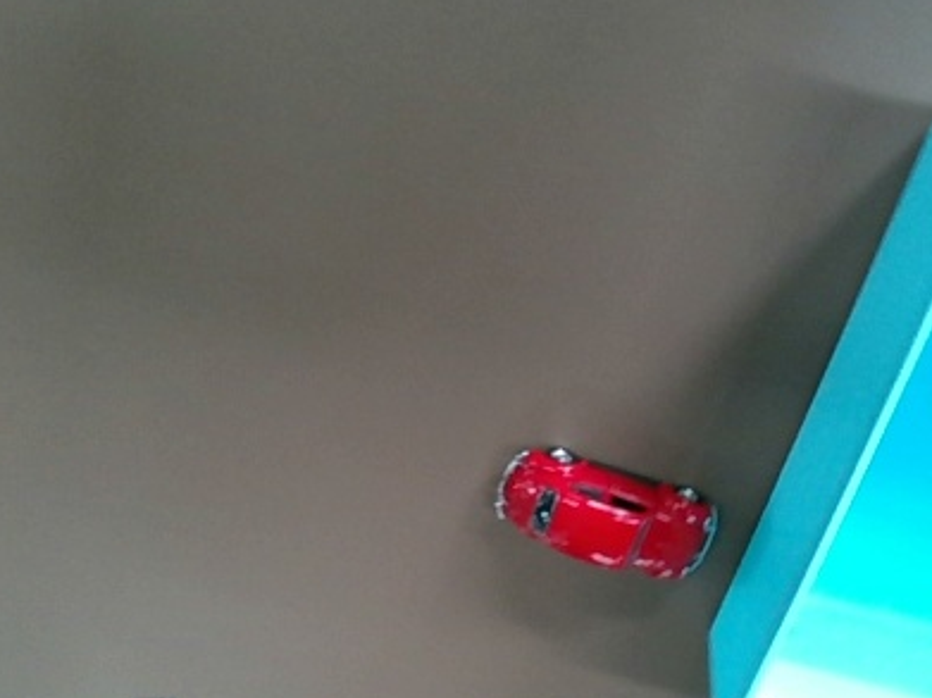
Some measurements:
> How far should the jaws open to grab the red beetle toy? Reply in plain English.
The red beetle toy is approximately 48 millimetres in width.
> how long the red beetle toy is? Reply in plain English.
The real-world length of the red beetle toy comes to approximately 109 millimetres.
